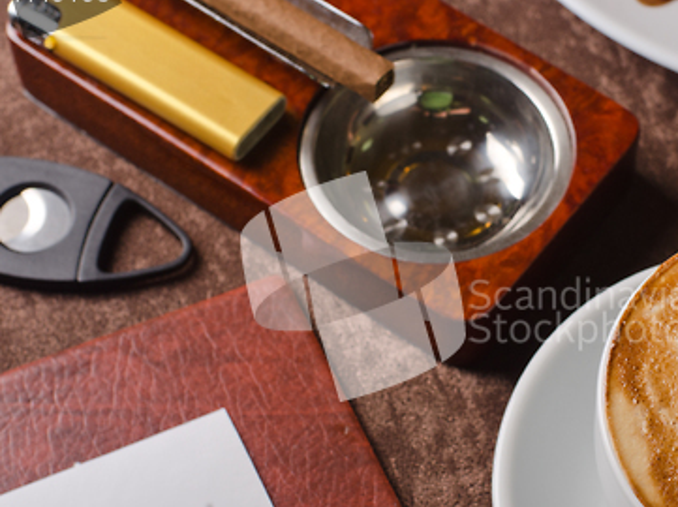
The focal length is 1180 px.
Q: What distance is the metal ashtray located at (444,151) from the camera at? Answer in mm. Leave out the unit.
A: 387
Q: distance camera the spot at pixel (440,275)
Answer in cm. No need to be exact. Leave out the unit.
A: 34
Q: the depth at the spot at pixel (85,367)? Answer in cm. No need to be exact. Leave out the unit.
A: 35
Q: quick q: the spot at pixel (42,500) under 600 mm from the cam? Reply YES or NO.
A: YES
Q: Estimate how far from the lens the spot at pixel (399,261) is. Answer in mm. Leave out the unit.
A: 346
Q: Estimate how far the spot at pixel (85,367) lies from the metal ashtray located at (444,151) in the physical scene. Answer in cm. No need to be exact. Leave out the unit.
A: 13
